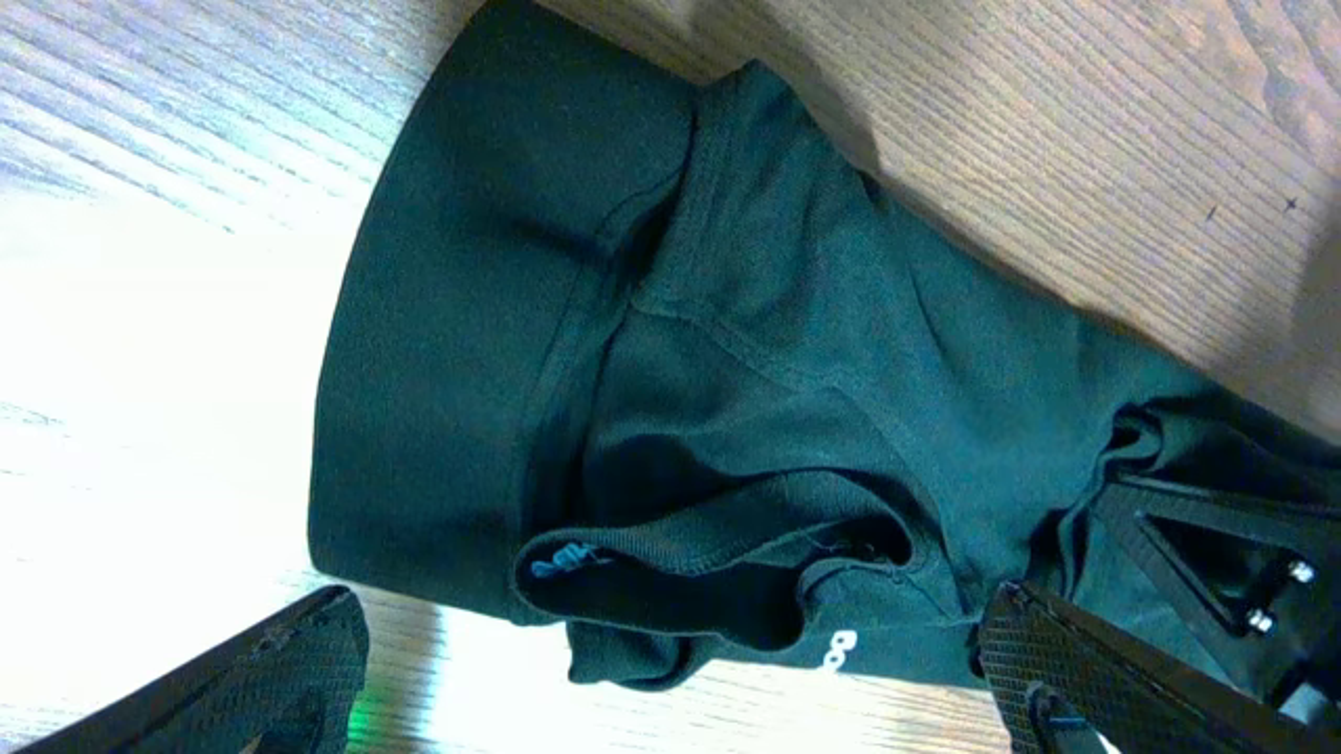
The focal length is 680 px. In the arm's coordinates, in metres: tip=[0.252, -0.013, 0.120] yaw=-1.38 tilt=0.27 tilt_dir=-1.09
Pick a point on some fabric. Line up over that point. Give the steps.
Fabric: at (715, 428)
Going straight down, the gripper lands at: (572, 354)
Gap right in the image ≈ 0.041 m
Gap up in the image ≈ -0.022 m
Image right, in the arm's axes = (cos(yaw), sin(yaw)) = (cos(-1.38), sin(-1.38)) = (0.190, -0.982)
Image up, in the arm's axes = (-sin(yaw), cos(yaw)) = (0.982, 0.190)
Move = gap right × image right + gap up × image up = 0.041 × (0.190, -0.982) + (-0.022) × (0.982, 0.190) = (-0.014, -0.044) m
Goal = tip + move = (0.252, -0.013) + (-0.014, -0.044) = (0.238, -0.057) m
Length of the move = √((-0.014)² + (-0.044)²) = 0.046 m
Lined up to begin with (within 0.02 m)? 0.046 ≥ 0.02, so no
